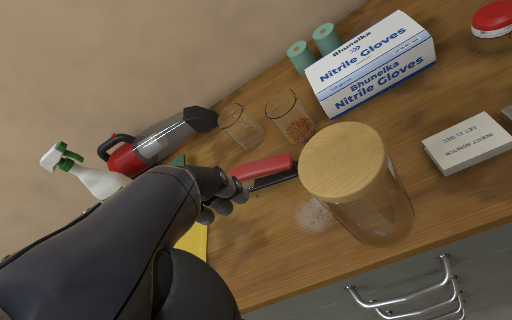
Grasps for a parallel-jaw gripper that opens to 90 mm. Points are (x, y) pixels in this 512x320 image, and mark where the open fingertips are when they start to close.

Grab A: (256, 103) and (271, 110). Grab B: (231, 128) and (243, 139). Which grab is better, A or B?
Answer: B

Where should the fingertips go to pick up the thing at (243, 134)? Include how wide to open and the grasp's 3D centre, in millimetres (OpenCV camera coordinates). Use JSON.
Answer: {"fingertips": [[229, 141], [255, 114]], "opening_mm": 86, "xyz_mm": [-31, -72, 646]}

